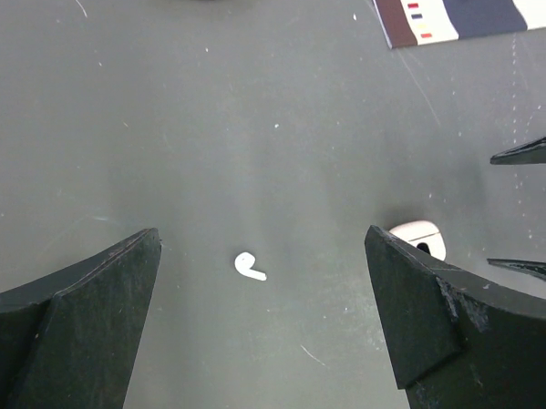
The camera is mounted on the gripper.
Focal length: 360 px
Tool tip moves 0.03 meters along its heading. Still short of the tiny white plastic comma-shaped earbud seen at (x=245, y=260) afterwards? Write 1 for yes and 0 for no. 1
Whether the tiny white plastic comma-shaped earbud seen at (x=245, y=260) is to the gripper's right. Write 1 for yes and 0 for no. 0
